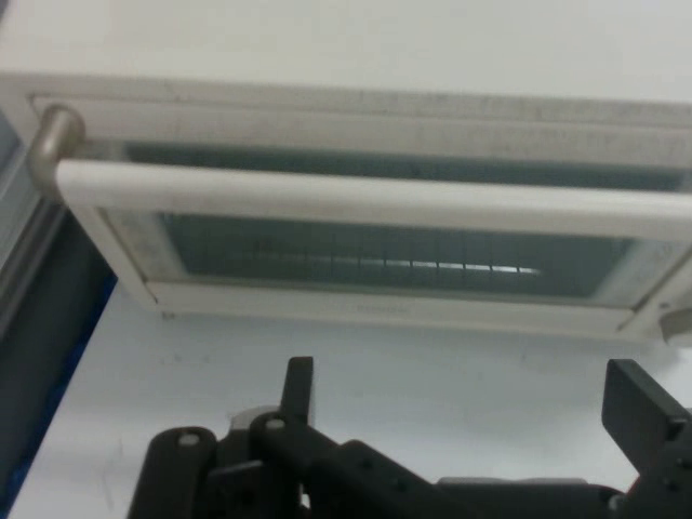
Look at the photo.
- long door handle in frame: 1.
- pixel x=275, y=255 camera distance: 58.8 centimeters.
